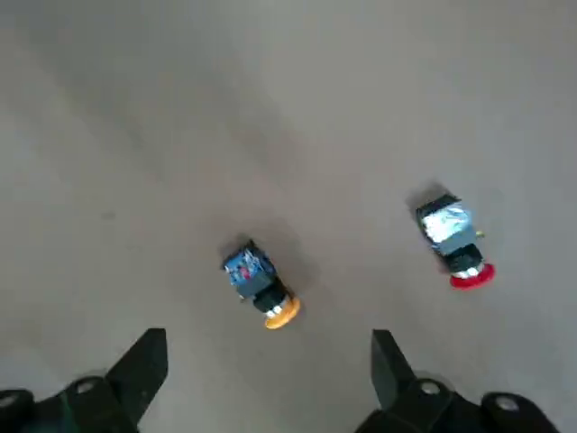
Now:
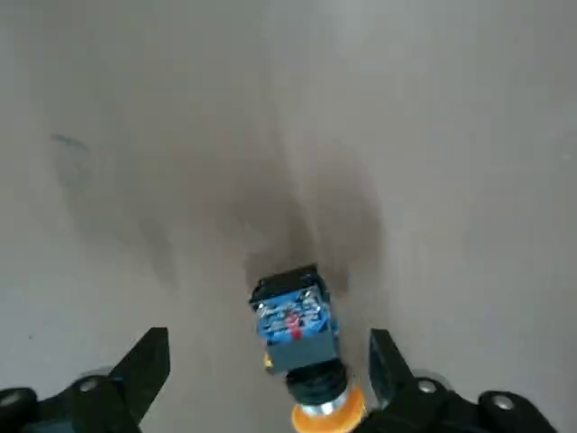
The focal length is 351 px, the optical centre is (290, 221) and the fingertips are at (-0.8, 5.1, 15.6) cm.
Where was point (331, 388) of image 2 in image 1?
[275, 298]
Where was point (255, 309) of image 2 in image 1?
[224, 270]
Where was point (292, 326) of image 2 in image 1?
[244, 273]
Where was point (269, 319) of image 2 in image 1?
[232, 274]
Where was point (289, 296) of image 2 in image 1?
[237, 259]
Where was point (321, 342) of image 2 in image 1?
[260, 277]
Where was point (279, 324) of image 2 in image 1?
[238, 274]
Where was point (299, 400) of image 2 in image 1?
[262, 310]
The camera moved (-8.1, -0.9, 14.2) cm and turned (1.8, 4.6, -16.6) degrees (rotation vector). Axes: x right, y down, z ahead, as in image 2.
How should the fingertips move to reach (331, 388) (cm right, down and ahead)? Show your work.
Same point in image 1: (275, 298)
Lens distortion: small
With the camera's turn undone = (275, 298) rotated by (-1.8, -4.6, 16.6) degrees = (223, 299)
Disparity in x = 223 - 331 = -108 px
Pixels from centre = 223 - 290 = -67 px
Depth = (focal length * move right - pixels from centre * move ahead) / disparity = (351 * (-8.1) - (-67) * 14.2) / (-108) = (-2843.1 - (-951.4)) / (-108) = -1891.7 / (-108) = 17.5 cm
Right of the camera = (x - centre x) * depth / focal length = (331 - 290) * 17.5 / 351 = 2.0 cm
Down from the camera = (y - centre y) * depth / focal length = (388 - 221) * 17.5 / 351 = 8.3 cm
Offset = (right, down, depth) - fingertips = (2.0, 8.3, 17.5) - (-0.8, 5.1, 15.6) = (2.8, 3.2, 1.9) cm
Between the fingers? no
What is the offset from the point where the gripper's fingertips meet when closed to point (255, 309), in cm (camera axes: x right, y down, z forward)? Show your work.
Same point in image 1: (224, 270)
Lens distortion: small
With the camera's turn undone = (224, 270) rotated by (-1.8, -4.6, 16.6) degrees = (181, 257)
Disparity in x = 181 - 255 = -74 px
Pixels from centre = 181 - 290 = -109 px
Depth = (focal length * move right - pixels from centre * move ahead) / disparity = (351 * (-8.1) - (-109) * 14.2) / (-74) = (-2843.1 - (-1547.8)) / (-74) = -1295.3 / (-74) = 17.5 cm
Right of the camera = (x - centre x) * depth / focal length = (255 - 290) * 17.5 / 351 = -1.7 cm
Down from the camera = (y - centre y) * depth / focal length = (309 - 221) * 17.5 / 351 = 4.4 cm
Offset = (right, down, depth) - fingertips = (-1.7, 4.4, 17.5) - (-0.8, 5.1, 15.6) = (-0.9, -0.7, 1.9) cm
Between the fingers? no
